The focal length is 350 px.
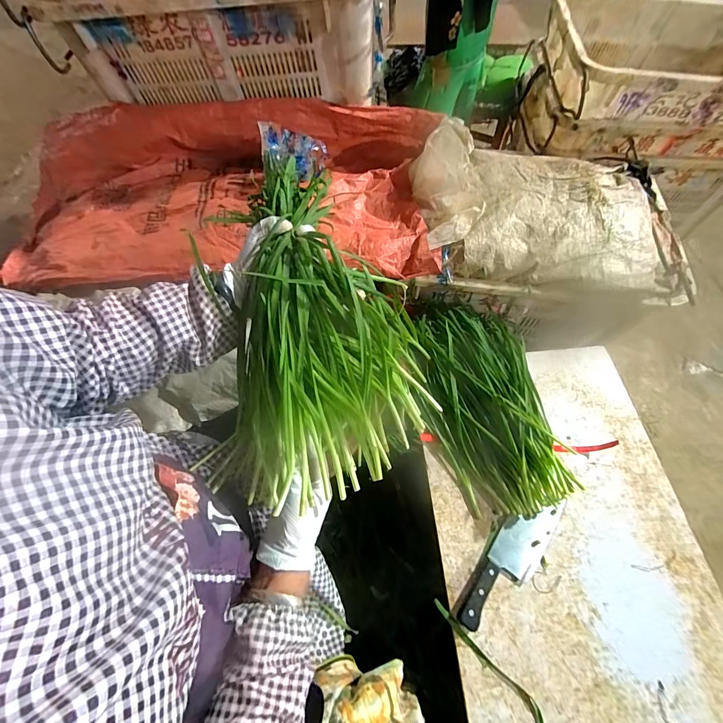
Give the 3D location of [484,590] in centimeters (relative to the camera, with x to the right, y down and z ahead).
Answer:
(18.3, 34.2, 52.0)

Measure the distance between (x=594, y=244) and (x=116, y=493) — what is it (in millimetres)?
868

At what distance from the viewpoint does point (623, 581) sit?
0.532 meters

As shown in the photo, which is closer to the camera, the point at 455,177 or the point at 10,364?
the point at 10,364

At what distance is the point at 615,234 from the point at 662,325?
59.8cm

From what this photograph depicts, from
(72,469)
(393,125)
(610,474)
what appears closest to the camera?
(72,469)

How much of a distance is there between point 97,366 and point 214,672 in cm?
31.5

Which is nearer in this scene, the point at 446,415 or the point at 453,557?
the point at 453,557

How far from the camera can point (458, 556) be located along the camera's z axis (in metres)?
0.556

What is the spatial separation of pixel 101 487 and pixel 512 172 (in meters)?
0.960

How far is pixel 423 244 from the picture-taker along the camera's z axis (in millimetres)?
697

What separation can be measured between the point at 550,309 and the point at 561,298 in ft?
0.143

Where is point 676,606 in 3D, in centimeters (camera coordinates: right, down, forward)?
(46.0, 35.9, 51.0)

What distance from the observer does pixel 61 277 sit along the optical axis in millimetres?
654

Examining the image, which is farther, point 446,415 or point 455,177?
point 455,177

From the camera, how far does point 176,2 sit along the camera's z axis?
0.627 meters

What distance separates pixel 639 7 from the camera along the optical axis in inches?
41.27

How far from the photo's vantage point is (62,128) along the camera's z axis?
0.840 metres

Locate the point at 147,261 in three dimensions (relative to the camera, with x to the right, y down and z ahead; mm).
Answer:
(-423, -198, 690)

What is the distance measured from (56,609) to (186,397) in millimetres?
514

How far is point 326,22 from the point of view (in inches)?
25.72

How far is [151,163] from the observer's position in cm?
83.4

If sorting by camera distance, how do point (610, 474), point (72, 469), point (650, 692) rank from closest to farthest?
point (72, 469) < point (650, 692) < point (610, 474)
